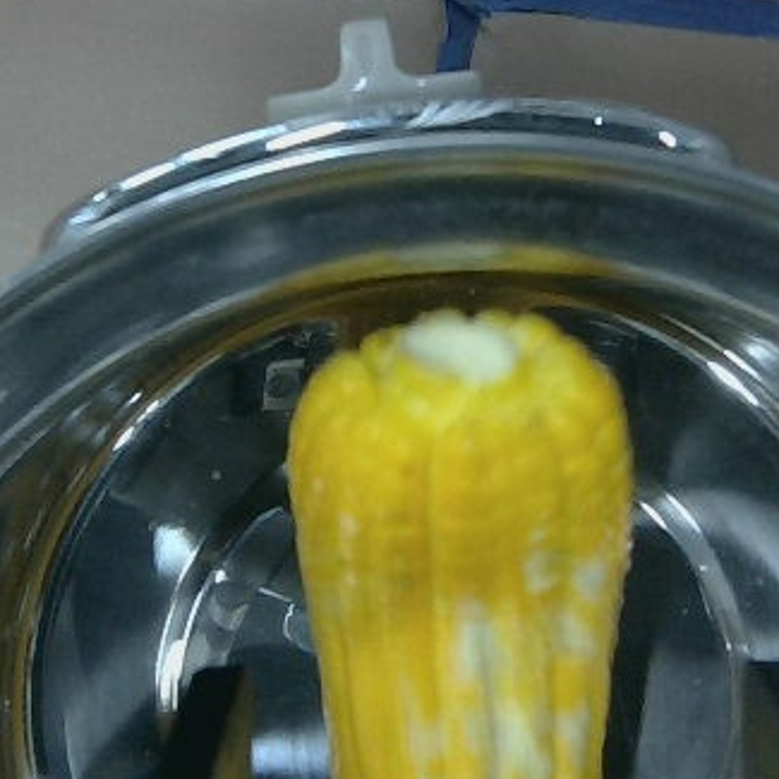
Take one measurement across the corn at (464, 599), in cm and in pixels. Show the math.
True span: about 5.8 cm
Opposite edges: (308, 599), (619, 599)
Apparent span = 619 - 308 = 311 px
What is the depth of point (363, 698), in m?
0.20
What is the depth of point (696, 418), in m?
0.24
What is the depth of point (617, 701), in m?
0.26
